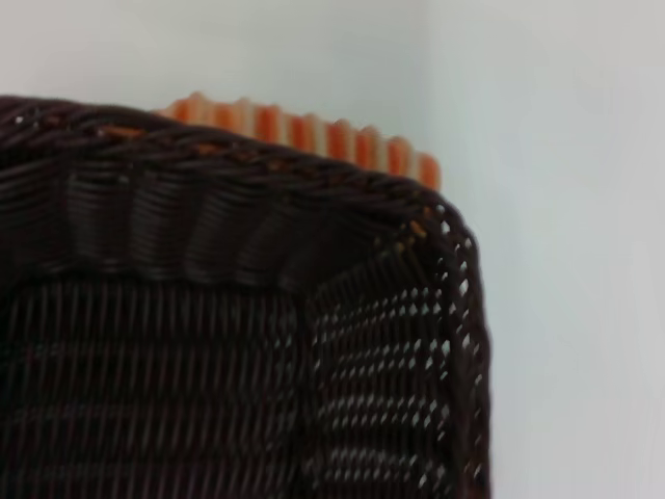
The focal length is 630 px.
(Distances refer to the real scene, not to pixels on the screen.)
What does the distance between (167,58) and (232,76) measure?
1.34 inches

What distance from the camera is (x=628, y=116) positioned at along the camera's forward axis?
43.4 centimetres

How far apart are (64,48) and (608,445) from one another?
0.376 m

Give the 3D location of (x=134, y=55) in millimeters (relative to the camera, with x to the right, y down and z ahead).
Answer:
(-106, -101, 327)

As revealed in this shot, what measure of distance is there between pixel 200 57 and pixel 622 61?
0.958 feet

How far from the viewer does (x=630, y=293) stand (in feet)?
1.339

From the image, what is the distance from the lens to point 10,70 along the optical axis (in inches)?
12.06

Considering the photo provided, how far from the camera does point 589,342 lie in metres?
0.392

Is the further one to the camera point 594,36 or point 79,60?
point 594,36

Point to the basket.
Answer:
[208, 332]

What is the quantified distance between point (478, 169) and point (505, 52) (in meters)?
0.084

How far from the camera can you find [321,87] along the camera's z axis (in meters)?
0.361

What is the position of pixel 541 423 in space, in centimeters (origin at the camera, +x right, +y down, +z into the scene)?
(11.9, 10.2, 37.4)

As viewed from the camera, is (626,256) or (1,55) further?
(626,256)

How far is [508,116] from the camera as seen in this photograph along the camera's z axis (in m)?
0.402

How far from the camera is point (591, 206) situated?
0.410 meters

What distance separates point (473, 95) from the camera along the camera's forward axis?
0.395 meters
